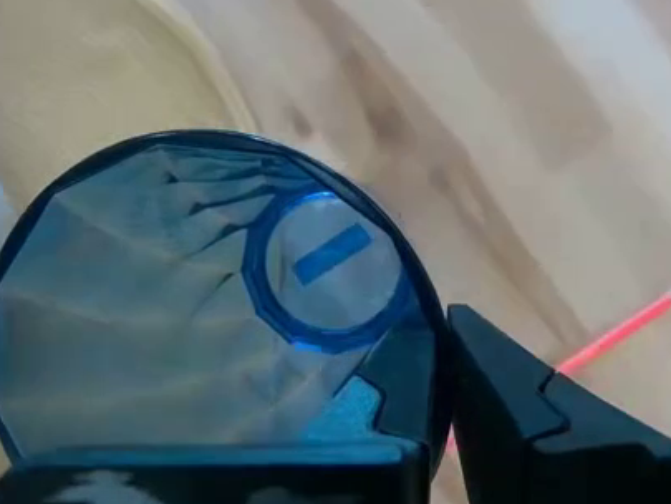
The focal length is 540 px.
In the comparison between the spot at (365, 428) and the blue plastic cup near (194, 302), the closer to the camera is the spot at (365, 428).
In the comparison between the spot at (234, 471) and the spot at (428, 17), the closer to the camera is the spot at (234, 471).
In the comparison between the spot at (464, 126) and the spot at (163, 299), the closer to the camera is the spot at (163, 299).
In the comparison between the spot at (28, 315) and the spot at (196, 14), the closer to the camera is the spot at (28, 315).
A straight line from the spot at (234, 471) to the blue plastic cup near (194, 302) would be 4.2 inches long.
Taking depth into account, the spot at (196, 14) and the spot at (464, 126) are 6.3 inches apart.
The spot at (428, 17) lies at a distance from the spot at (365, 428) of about 10.7 inches.
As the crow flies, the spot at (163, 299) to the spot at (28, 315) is 1.1 inches.
